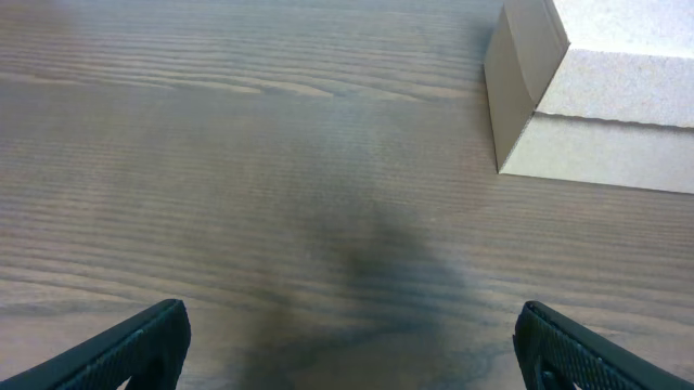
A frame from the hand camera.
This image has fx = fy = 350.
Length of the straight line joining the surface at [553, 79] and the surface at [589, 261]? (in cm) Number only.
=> 11.3
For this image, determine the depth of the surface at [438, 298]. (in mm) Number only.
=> 198
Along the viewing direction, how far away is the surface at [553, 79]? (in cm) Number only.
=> 17.8
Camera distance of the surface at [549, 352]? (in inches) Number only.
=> 3.1
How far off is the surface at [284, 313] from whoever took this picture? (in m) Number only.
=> 0.192
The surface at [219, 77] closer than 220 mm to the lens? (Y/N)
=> N
